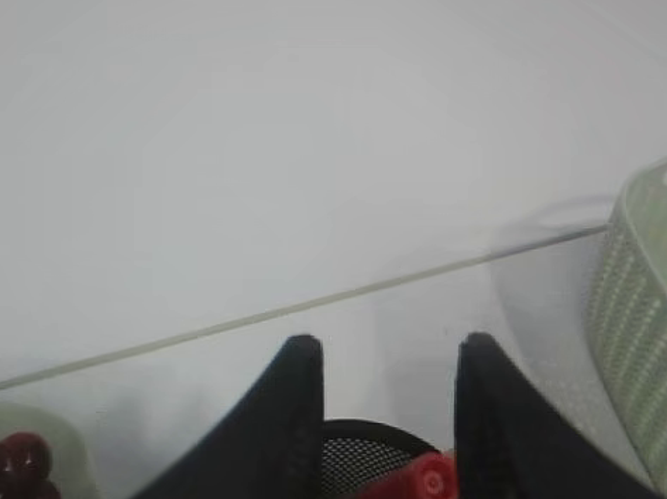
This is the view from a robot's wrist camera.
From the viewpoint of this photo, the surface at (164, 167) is 41.1cm away.
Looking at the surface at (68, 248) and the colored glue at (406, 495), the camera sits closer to the colored glue at (406, 495).
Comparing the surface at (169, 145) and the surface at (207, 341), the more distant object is the surface at (169, 145).
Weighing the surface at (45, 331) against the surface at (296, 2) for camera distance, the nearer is the surface at (45, 331).
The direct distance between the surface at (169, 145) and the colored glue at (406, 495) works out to 30.7cm.
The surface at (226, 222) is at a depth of 38.6cm.
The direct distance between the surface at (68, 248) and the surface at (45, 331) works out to 5.0cm.
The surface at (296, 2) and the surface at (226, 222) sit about 24.0cm from each other.
